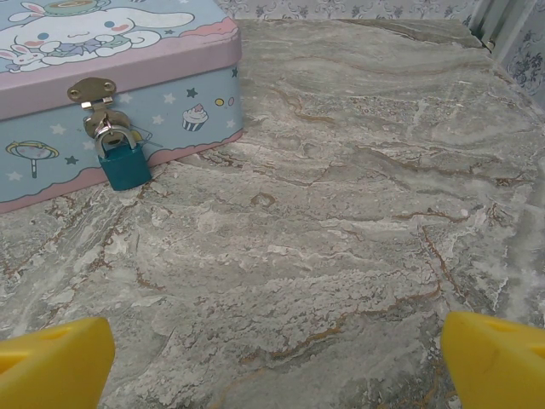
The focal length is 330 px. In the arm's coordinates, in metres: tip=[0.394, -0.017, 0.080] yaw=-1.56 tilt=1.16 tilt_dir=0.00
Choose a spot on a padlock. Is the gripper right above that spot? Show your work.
Padlock: at (125, 164)
Going straight down, the gripper lands at: (274, 387)
Gap right in the image: about -0.087 m
Gap up in the image: about 0.114 m
Image right, in the arm's axes = (cos(yaw), sin(yaw)) = (cos(-1.56), sin(-1.56)) = (0.011, -1.000)
Image up, in the arm's axes = (-sin(yaw), cos(yaw)) = (1.000, 0.011)
Move = gap right * image right + gap up * image up = -0.087 * (0.011, -1.000) + 0.114 * (1.000, 0.011) = (0.113, 0.088) m
New position = tip + move = (0.394, -0.017) + (0.113, 0.088) = (0.507, 0.071) m
Distance to move = sqrt(0.113^2 + 0.088^2) = 0.143 m
Lined up (within 0.02 m)? 0.143 >= 0.02, so no
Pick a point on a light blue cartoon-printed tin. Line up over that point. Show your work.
Light blue cartoon-printed tin: at (111, 85)
Going straight down, the gripper lands at: (274, 387)
Gap right in the image: about -0.083 m
Gap up in the image: about 0.124 m
Image right, in the arm's axes = (cos(yaw), sin(yaw)) = (cos(-1.56), sin(-1.56)) = (0.011, -1.000)
Image up, in the arm's axes = (-sin(yaw), cos(yaw)) = (1.000, 0.011)
Move = gap right * image right + gap up * image up = -0.083 * (0.011, -1.000) + 0.124 * (1.000, 0.011) = (0.123, 0.084) m
New position = tip + move = (0.394, -0.017) + (0.123, 0.084) = (0.517, 0.067) m
Distance to move = sqrt(0.123^2 + 0.084^2) = 0.149 m
Lined up already (within 0.02 m)? 0.149 >= 0.02, so no
